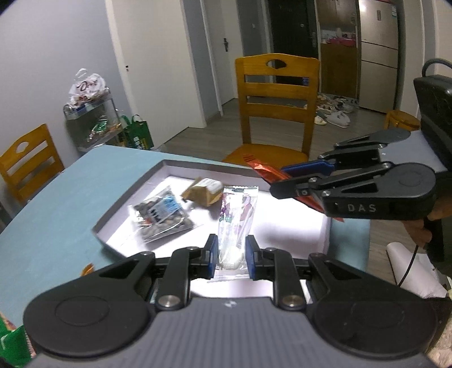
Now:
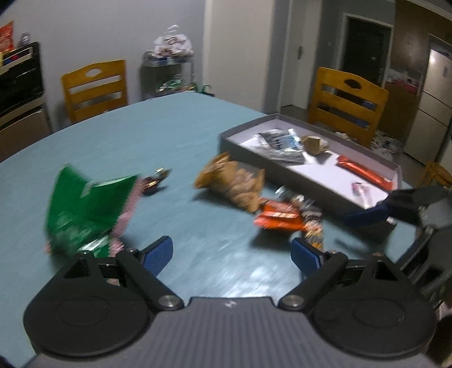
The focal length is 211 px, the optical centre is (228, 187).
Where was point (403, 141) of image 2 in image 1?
[356, 96]
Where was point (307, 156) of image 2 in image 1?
[196, 215]
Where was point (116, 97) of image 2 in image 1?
[51, 162]
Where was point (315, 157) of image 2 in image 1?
[208, 210]
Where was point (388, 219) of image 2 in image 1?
hidden
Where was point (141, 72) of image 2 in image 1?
[67, 126]
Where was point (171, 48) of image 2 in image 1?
[85, 94]
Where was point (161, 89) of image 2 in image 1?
[90, 137]
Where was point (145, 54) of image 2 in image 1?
[64, 108]
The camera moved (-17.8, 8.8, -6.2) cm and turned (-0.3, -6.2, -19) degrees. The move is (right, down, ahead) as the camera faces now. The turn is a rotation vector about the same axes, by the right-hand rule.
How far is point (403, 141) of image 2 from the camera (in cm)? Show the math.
Match in image 1: (356, 96)
Lens distortion: too large to triangulate
Depth: about 255.3 cm
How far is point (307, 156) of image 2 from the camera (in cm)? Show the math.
Match in image 1: (196, 215)
Lens distortion: too large to triangulate
Depth: about 39.2 cm
